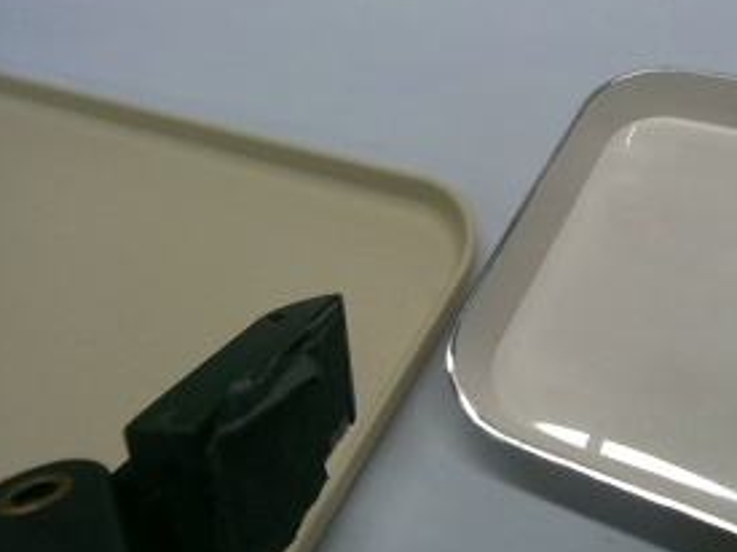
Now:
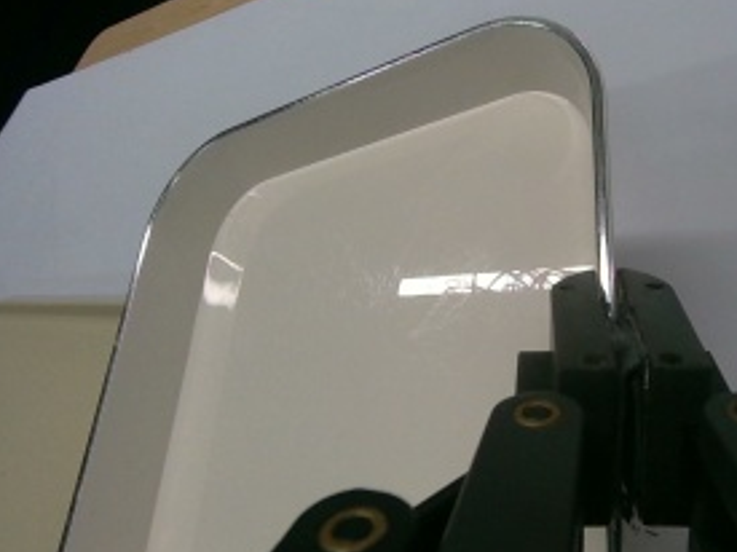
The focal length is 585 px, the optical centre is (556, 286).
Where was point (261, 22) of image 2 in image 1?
out of view
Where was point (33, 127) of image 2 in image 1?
out of view
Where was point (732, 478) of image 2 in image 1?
on the gripper
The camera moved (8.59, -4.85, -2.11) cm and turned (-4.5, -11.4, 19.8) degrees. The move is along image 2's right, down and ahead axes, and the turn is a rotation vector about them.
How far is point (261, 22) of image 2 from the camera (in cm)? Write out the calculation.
Same point in image 1: out of view, so can't triangulate
Estimated depth ≈ 38.7 cm
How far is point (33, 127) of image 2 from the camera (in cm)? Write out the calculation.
Same point in image 1: out of view, so can't triangulate
Estimated depth ≈ 51.6 cm
